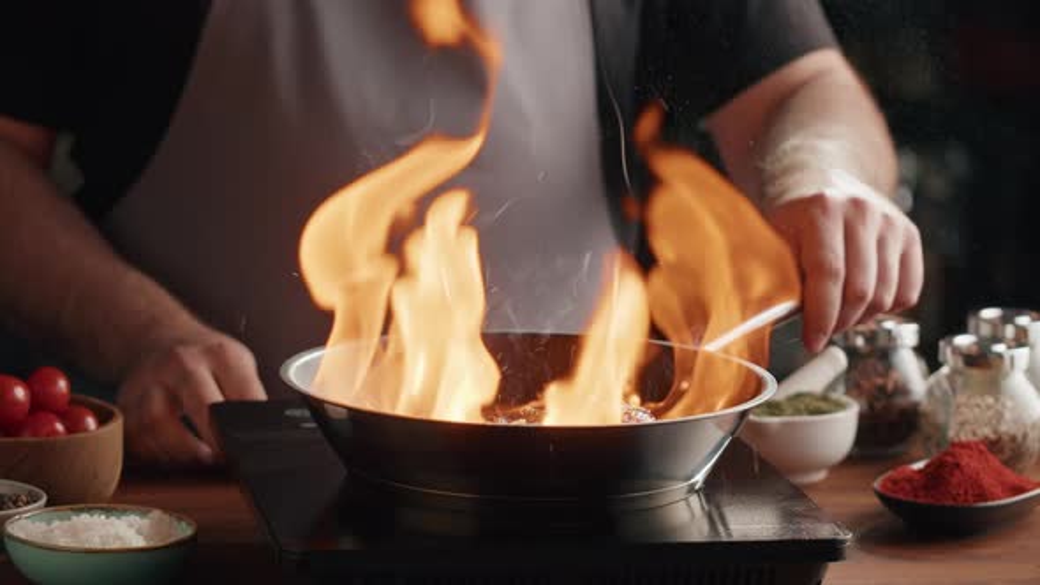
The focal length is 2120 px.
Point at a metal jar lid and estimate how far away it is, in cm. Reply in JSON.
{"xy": [982, 355], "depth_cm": 131.3}
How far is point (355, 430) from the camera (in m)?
1.036
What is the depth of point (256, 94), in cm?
154.8
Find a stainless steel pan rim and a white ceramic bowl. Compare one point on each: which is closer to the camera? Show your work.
Stainless steel pan rim: at (741, 407), depth ≈ 102.6 cm
White ceramic bowl: at (804, 441), depth ≈ 129.2 cm
Comparison: 102.6 < 129.2
Answer: stainless steel pan rim
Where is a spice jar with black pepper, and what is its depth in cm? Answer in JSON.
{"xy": [885, 383], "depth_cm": 137.4}
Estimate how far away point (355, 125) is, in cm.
155.2
